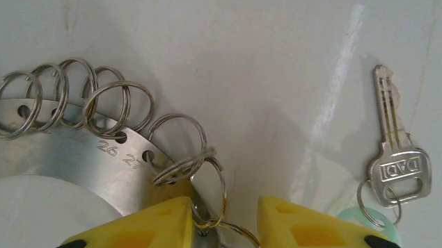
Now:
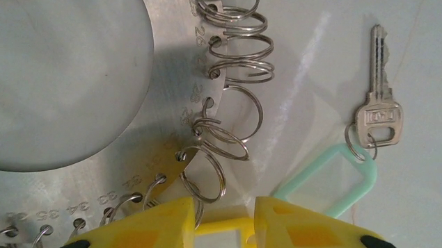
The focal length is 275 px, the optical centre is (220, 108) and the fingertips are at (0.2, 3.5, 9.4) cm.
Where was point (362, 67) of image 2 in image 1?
[368, 115]
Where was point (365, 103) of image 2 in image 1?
[379, 155]
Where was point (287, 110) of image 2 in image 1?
[290, 177]
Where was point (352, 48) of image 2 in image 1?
[352, 96]
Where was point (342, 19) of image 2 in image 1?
[335, 67]
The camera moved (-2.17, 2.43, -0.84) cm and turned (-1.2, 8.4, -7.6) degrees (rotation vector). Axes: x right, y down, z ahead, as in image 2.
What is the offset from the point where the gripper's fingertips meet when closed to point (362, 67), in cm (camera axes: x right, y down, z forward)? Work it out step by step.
In image 1: (368, 115)
Lens distortion: small
Corrected for the turn = (368, 115) rotated by (1.2, -8.4, 7.6) degrees = (318, 125)
Parallax in y = 125 − 67 = 58 px
Pixels from centre = 125 − 108 = 17 px
Depth = (focal length × move down − pixels from centre × move ahead) ÷ parallax = (275 × 2.43 − 17 × (-0.84)) ÷ 58 = (668.25 − (-14.28)) ÷ 58 = 682.53 ÷ 58 = 11.8 cm
Right of the camera = (x − centre x) × depth ÷ focal length = (362 − 220) × 11.8 ÷ 275 = 6.1 cm
Down from the camera = (y − centre y) × depth ÷ focal length = (67 − 108) × 11.8 ÷ 275 = -1.8 cm
From the fingertips = (right, down, depth) − fingertips = (6.1, -1.8, 11.8) − (0.2, 3.5, 9.4) = (5.9, -5.3, 2.4) cm
Is that point where the fingertips would close? no
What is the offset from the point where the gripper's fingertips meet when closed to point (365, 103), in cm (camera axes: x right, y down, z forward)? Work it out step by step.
In image 1: (379, 155)
Lens distortion: small
Corrected for the turn = (379, 155) rotated by (1.2, -8.4, 7.6) degrees = (322, 163)
Parallax in y = 163 − 103 = 60 px
Pixels from centre = 163 − 108 = 55 px
Depth = (focal length × move down − pixels from centre × move ahead) ÷ parallax = (275 × 2.43 − 55 × (-0.84)) ÷ 60 = (668.25 − (-46.2)) ÷ 60 = 714.45 ÷ 60 = 11.9 cm
Right of the camera = (x − centre x) × depth ÷ focal length = (365 − 220) × 11.9 ÷ 275 = 6.3 cm
Down from the camera = (y − centre y) × depth ÷ focal length = (103 − 108) × 11.9 ÷ 275 = -0.2 cm
From the fingertips = (right, down, depth) − fingertips = (6.3, -0.2, 11.9) − (0.2, 3.5, 9.4) = (6.1, -3.7, 2.5) cm
Is that point where the fingertips would close? no
